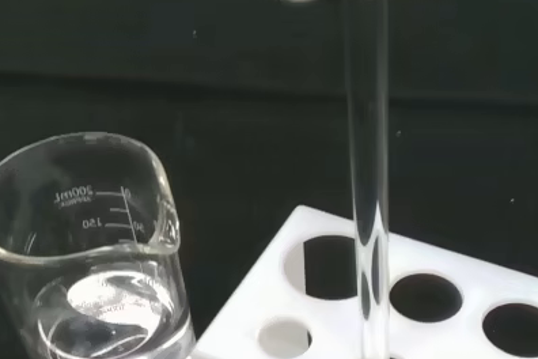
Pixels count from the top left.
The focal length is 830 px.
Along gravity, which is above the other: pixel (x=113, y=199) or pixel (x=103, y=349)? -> Pixel (x=113, y=199)
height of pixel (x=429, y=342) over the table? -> 3.5 inches
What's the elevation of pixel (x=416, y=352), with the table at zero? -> 3.5 inches
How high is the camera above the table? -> 11.1 inches
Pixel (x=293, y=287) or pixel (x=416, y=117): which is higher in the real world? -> Pixel (x=293, y=287)
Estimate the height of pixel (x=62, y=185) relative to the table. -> 3.1 inches
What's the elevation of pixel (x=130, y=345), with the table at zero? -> 1.6 inches
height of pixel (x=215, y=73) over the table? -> 0.0 inches
